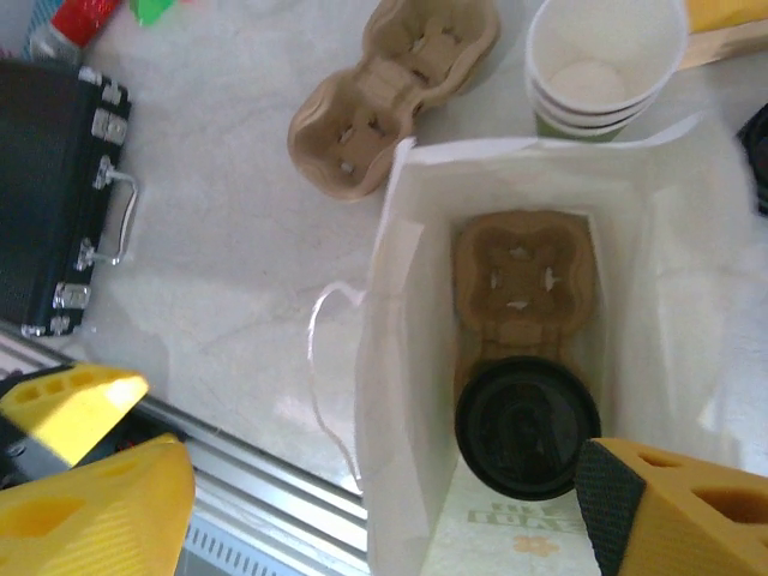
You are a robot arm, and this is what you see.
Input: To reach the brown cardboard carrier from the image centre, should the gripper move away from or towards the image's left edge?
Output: away from
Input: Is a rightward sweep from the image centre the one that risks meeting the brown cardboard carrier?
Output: yes
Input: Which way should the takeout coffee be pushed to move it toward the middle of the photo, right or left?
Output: left
